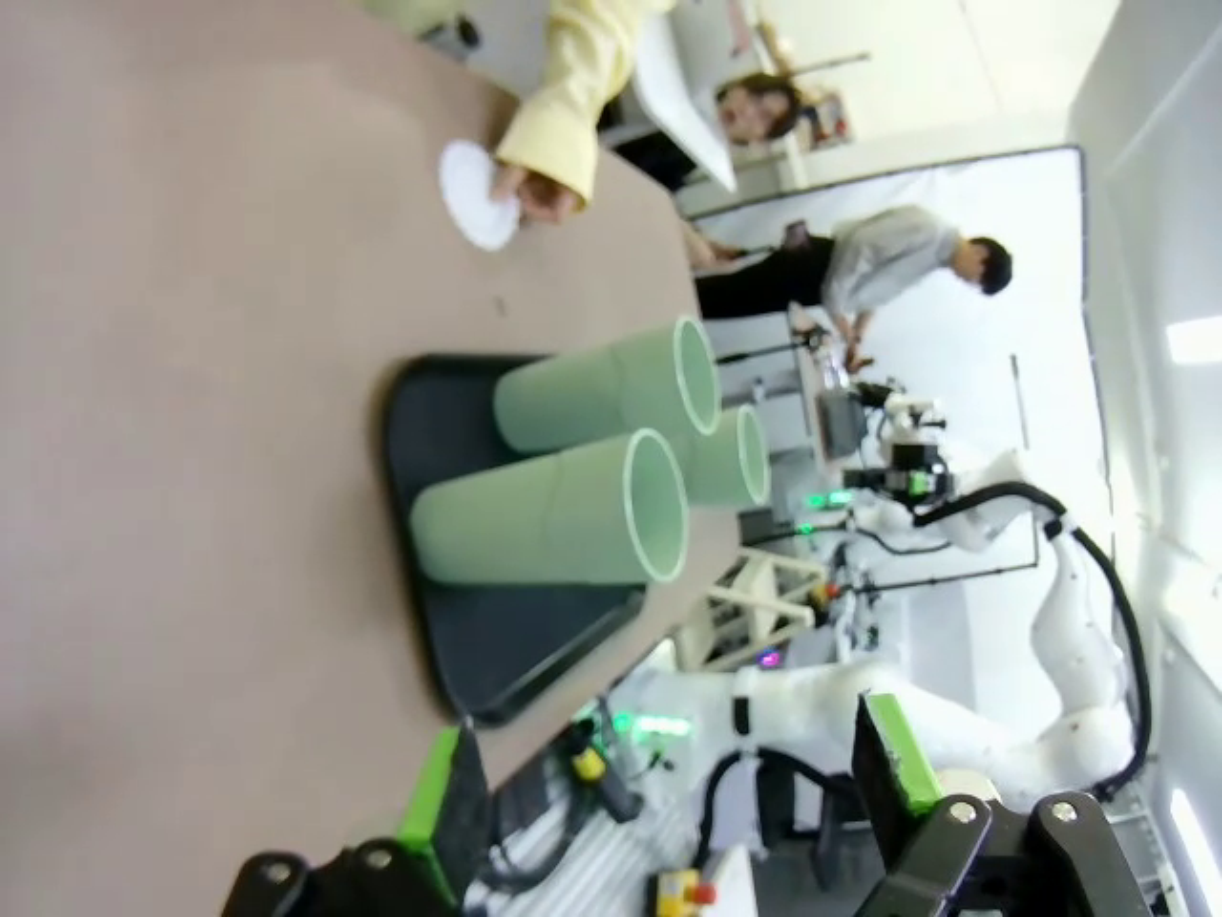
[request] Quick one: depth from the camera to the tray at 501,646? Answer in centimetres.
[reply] ~50.0 cm
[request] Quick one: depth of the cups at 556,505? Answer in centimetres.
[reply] ~37.6 cm
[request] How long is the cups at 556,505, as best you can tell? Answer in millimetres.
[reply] ~174 mm
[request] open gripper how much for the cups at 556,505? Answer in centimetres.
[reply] ~7.3 cm
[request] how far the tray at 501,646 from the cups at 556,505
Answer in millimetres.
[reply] ~174 mm
